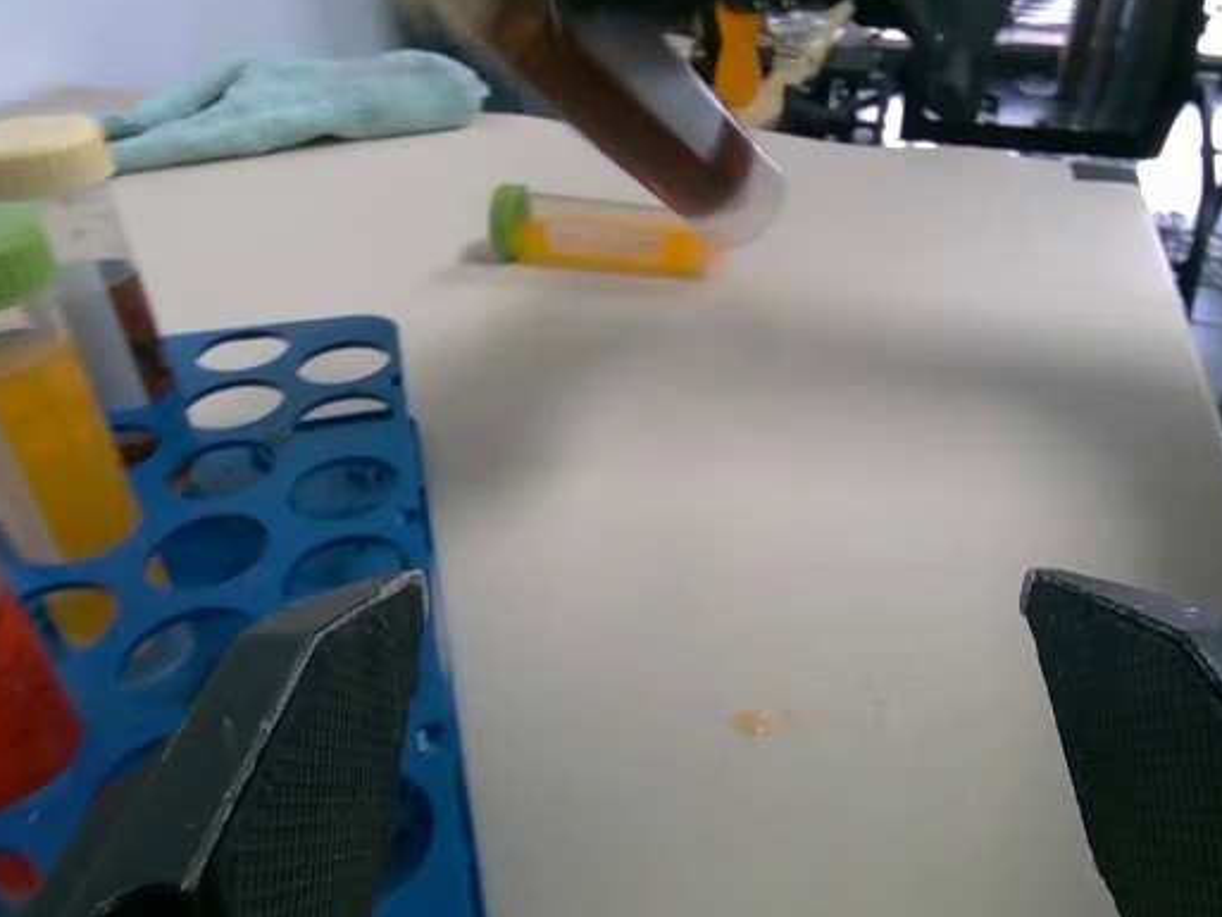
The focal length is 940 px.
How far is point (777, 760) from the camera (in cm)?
22.1
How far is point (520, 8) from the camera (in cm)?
22.4
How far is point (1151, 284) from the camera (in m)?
0.442
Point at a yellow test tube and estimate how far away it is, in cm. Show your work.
Location: (534, 227)
Edges: (491, 218), (712, 253)
Apparent size = √((712 - 491)² + (253 - 218)²) = 224 px
Actual size ≈ 10.6 cm
Depth = focal length × actual size / apparent size = 940 × 10.6 / 224 = 44.5 cm
